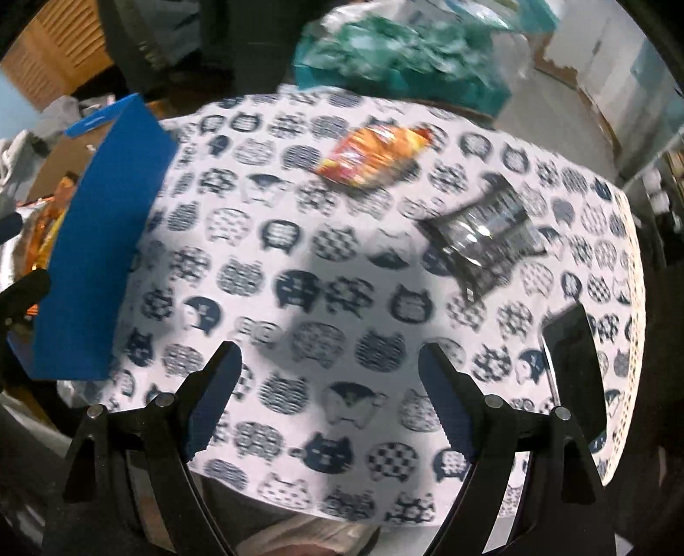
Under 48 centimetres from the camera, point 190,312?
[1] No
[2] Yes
2
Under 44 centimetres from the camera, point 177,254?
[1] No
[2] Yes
2
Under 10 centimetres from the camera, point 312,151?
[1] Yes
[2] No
2
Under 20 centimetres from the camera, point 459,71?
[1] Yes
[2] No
2
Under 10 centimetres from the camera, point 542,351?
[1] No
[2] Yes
1
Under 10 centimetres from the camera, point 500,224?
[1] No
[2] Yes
1
